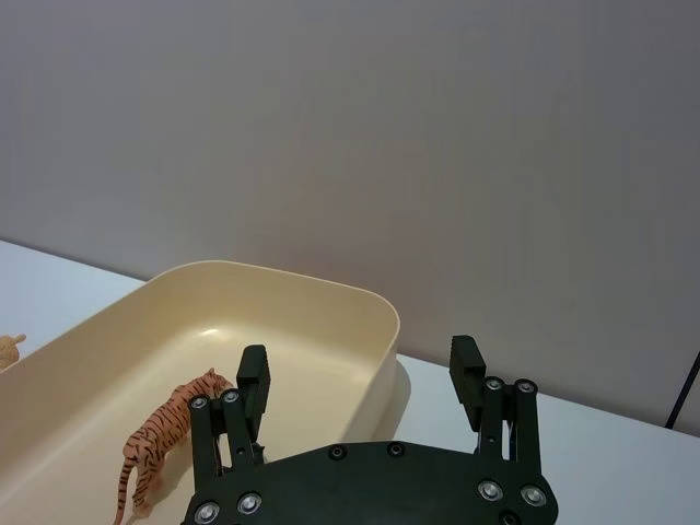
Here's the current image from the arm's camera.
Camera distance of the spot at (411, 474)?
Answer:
Around 10.8 centimeters
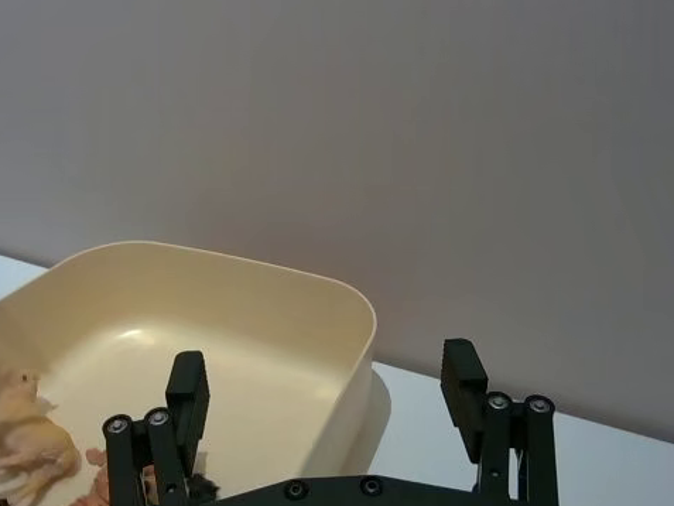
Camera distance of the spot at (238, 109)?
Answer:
Around 36.6 centimeters
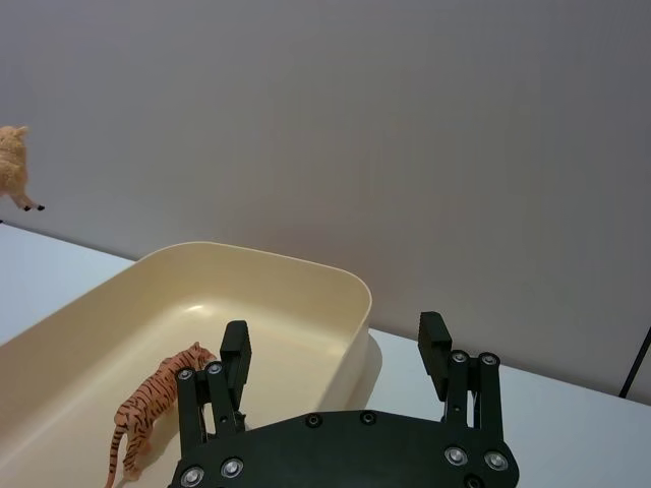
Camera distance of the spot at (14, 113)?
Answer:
Around 50.9 centimeters
